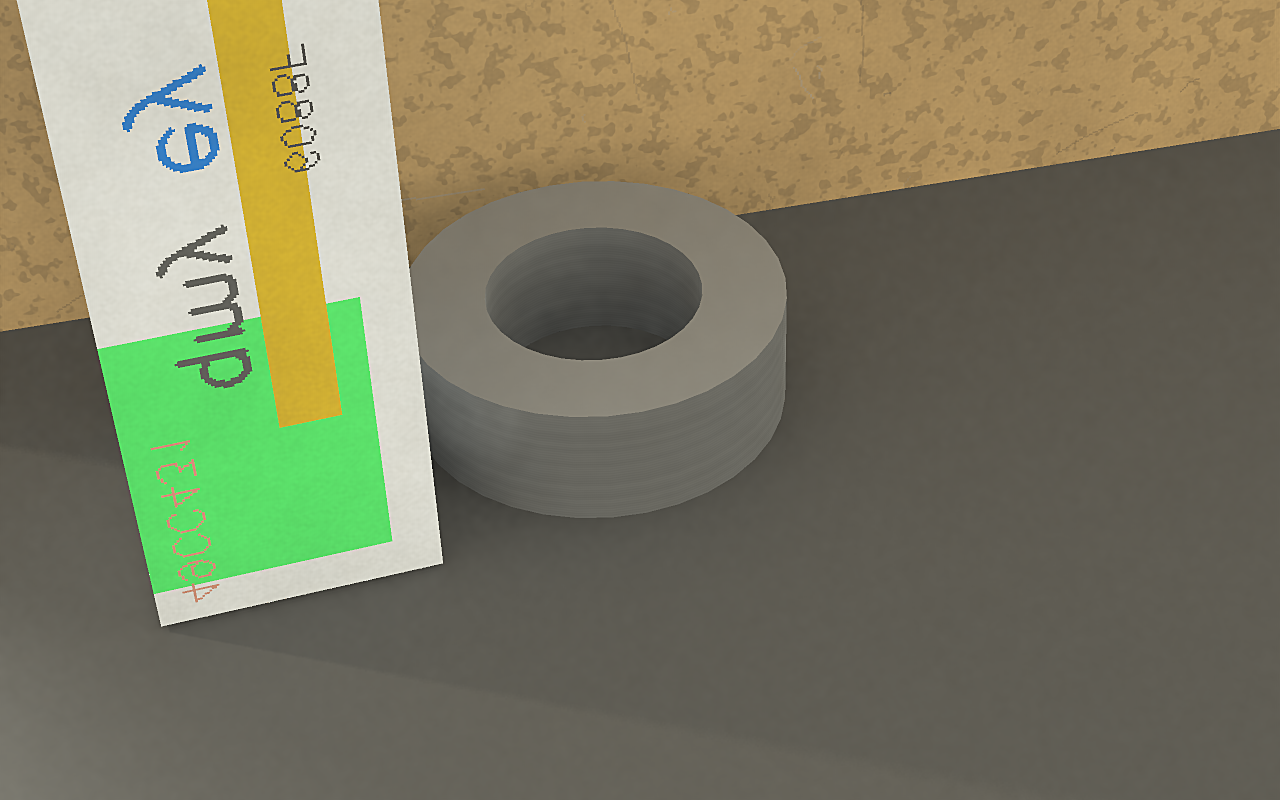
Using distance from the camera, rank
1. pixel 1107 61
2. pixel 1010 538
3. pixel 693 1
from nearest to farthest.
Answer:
pixel 1010 538 < pixel 693 1 < pixel 1107 61

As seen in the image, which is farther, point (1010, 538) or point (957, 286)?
point (957, 286)

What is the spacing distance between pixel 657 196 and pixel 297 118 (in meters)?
0.096

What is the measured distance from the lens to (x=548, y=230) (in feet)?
1.144

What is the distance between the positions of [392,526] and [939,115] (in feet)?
0.409

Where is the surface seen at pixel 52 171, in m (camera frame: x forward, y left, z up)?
(0.348, 0.089, 0.035)

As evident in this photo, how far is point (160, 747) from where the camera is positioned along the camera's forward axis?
0.973 ft

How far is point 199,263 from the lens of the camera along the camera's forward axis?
0.277 meters

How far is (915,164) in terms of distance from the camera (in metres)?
0.385

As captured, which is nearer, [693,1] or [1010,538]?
[1010,538]

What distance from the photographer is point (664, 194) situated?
0.355 metres

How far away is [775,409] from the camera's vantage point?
0.338 m

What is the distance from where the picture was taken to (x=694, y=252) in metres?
0.343

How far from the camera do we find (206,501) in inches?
11.84

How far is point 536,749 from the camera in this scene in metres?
0.294

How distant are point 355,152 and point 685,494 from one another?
8.1 centimetres

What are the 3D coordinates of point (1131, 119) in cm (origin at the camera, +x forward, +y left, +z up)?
(38.9, -8.3, 4.8)

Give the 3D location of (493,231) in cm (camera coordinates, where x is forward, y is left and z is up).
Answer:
(34.9, 2.2, 2.6)

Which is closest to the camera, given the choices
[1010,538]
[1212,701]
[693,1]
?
[1212,701]

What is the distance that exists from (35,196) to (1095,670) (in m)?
0.173

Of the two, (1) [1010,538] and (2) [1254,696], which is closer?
(2) [1254,696]

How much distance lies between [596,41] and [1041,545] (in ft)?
0.343

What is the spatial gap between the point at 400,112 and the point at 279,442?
0.252ft
